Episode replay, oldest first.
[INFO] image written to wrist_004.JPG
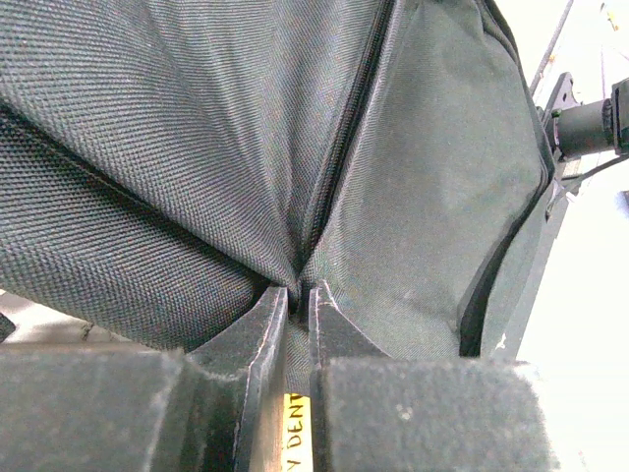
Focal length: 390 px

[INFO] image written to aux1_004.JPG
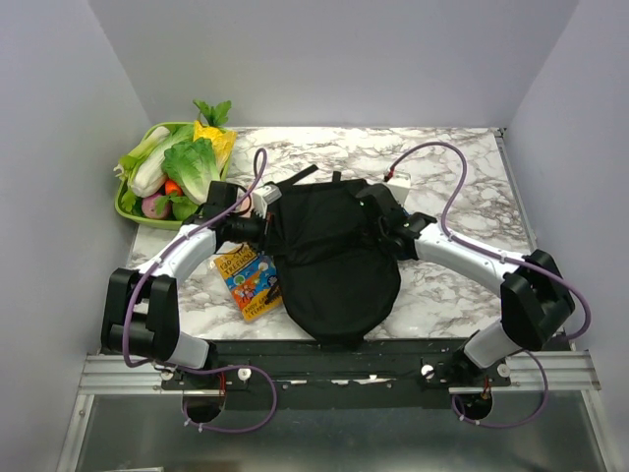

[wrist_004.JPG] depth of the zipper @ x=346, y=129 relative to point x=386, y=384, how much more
14.9 centimeters
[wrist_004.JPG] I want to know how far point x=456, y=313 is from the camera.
27.6 centimeters
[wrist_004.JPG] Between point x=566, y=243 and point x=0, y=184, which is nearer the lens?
point x=0, y=184
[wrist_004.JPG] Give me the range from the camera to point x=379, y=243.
20.6 centimeters
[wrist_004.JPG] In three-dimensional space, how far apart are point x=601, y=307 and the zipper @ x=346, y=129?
58.8 centimeters
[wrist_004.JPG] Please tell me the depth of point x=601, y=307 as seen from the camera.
57.1 centimeters
